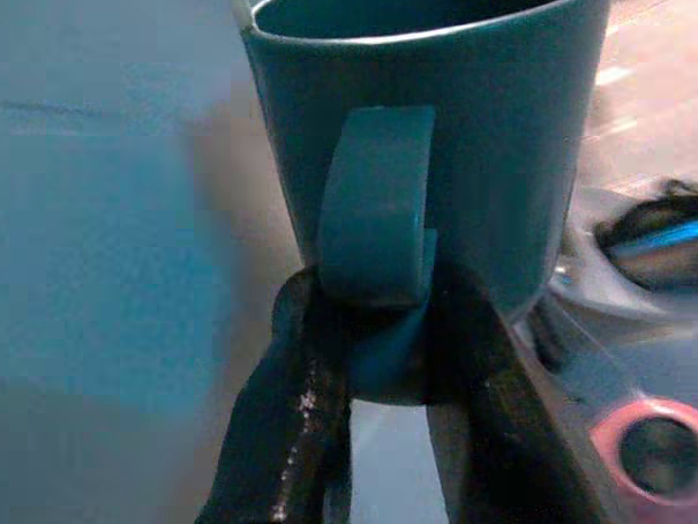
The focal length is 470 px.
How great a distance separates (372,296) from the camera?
0.069 m

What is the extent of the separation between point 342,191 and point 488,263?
46 millimetres

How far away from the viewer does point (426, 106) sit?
77 millimetres

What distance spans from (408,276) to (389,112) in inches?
1.11

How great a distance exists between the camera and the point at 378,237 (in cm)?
6.5

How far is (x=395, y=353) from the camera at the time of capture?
77 millimetres

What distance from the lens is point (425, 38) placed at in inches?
2.75

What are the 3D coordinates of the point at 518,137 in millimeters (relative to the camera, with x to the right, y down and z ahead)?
(30, -22, 84)

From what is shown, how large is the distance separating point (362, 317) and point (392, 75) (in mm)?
39

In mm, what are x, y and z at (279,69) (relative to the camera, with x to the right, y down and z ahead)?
(-13, -35, 85)

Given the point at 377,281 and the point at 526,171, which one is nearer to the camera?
the point at 377,281

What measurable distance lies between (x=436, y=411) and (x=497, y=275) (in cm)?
4.0

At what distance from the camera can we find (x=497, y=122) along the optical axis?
8.0 cm

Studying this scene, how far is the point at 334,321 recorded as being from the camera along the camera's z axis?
0.231 ft

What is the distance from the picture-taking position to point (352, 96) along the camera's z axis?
78 mm

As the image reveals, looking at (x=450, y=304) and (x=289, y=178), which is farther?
(x=289, y=178)

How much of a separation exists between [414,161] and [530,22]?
29mm

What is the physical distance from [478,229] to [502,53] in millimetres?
33

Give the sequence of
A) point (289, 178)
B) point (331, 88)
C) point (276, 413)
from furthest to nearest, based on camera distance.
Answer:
point (289, 178) → point (331, 88) → point (276, 413)

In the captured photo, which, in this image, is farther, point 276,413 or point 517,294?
point 517,294

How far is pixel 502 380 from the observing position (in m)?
0.061

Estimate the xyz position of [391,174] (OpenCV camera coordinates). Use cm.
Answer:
(0.6, -1.3, 6.7)

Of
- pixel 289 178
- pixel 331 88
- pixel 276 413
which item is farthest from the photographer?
pixel 289 178
